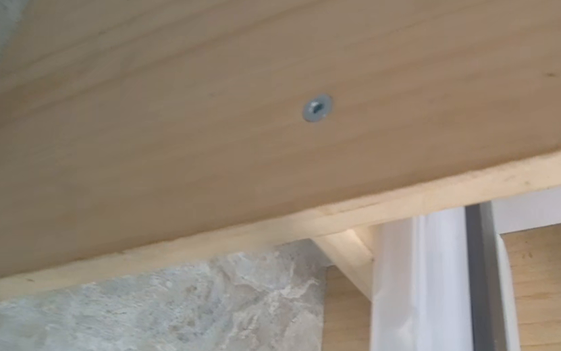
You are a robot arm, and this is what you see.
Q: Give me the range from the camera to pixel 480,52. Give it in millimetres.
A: Pixel 480,52 sits 121 millimetres from the camera.
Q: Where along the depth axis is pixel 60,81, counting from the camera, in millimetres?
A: From the lens, pixel 60,81 is about 252 millimetres away.
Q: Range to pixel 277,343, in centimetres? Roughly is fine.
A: From the lens, pixel 277,343 is about 45 centimetres away.
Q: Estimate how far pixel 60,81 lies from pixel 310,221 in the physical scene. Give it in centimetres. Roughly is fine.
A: The distance separating pixel 310,221 and pixel 60,81 is roughly 17 centimetres.
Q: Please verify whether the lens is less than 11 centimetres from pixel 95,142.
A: nope
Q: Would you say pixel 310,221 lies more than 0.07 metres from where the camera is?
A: yep
